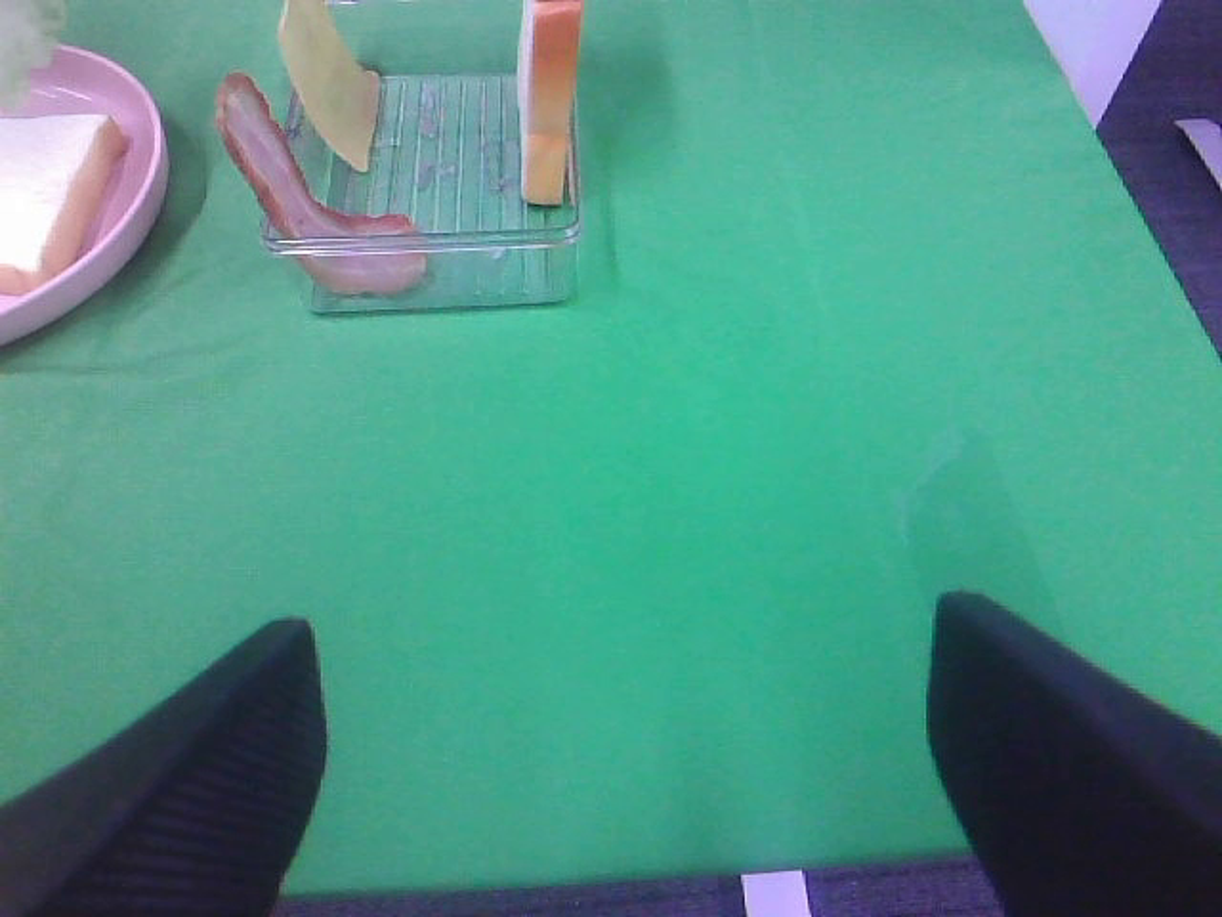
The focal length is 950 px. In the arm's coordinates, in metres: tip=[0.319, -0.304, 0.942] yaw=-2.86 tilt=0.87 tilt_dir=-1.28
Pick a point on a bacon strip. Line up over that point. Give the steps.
Bacon strip: at (256, 142)
Going straight down, the gripper lands at: (601, 844)
Offset right in the image: about -0.141 m
Offset up in the image: about 0.258 m
Image right, in the arm's axes = (cos(yaw), sin(yaw)) = (cos(-2.86), sin(-2.86)) = (-0.961, -0.278)
Image up, in the arm's axes = (-sin(yaw), cos(yaw)) = (0.278, -0.961)
Move = offset right * image right + offset up * image up = -0.141 * (-0.961, -0.278) + 0.258 * (0.278, -0.961) = (0.207, -0.209) m
Target = tip + move = (0.319, -0.304) + (0.207, -0.209) = (0.526, -0.513) m
Length of the move = sqrt(0.207^2 + (-0.209)^2) = 0.294 m
Lined up before moving (within 0.02 m)? 0.294 >= 0.02, so no
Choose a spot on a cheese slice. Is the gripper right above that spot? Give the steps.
Cheese slice: at (337, 90)
Going straight down, the gripper lands at: (601, 844)
Offset right in the image: about -0.132 m
Offset up in the image: about 0.345 m
Image right, in the arm's axes = (cos(yaw), sin(yaw)) = (cos(-2.86), sin(-2.86)) = (-0.961, -0.278)
Image up, in the arm's axes = (-sin(yaw), cos(yaw)) = (0.278, -0.961)
Move = offset right * image right + offset up * image up = -0.132 * (-0.961, -0.278) + 0.345 * (0.278, -0.961) = (0.223, -0.295) m
Target = tip + move = (0.319, -0.304) + (0.223, -0.295) = (0.542, -0.599) m
Length of the move = sqrt(0.223^2 + (-0.295)^2) = 0.370 m
Lined up (within 0.02 m)? 0.370 >= 0.02, so no
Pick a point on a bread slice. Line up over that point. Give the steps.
Bread slice: at (548, 42)
Going straight down, the gripper lands at: (601, 844)
Offset right in the image: about -0.023 m
Offset up in the image: about 0.295 m
Image right, in the arm's axes = (cos(yaw), sin(yaw)) = (cos(-2.86), sin(-2.86)) = (-0.961, -0.278)
Image up, in the arm's axes = (-sin(yaw), cos(yaw)) = (0.278, -0.961)
Move = offset right * image right + offset up * image up = -0.023 * (-0.961, -0.278) + 0.295 * (0.278, -0.961) = (0.104, -0.277) m
Target = tip + move = (0.319, -0.304) + (0.104, -0.277) = (0.423, -0.581) m
Length of the move = sqrt(0.104^2 + (-0.277)^2) = 0.296 m
Lined up before moving (within 0.02 m)? 0.296 >= 0.02, so no
